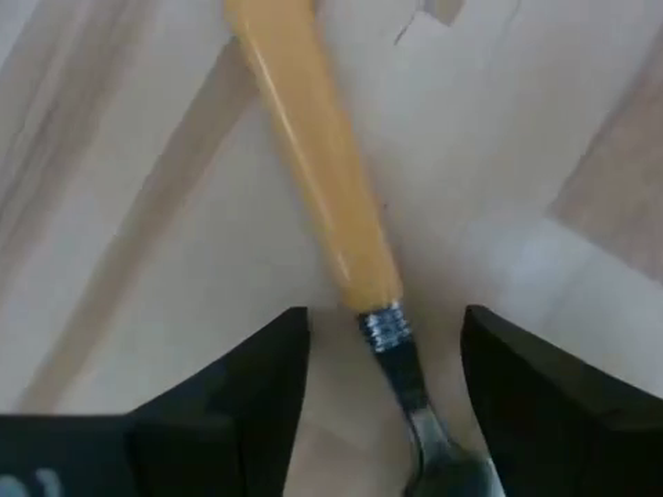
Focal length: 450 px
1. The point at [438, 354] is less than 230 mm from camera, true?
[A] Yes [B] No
[A]
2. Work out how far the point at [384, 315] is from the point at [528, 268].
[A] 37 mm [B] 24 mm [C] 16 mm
[A]
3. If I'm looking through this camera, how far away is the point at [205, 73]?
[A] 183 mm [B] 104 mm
[B]
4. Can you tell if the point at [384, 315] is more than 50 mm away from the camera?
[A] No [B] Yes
[B]
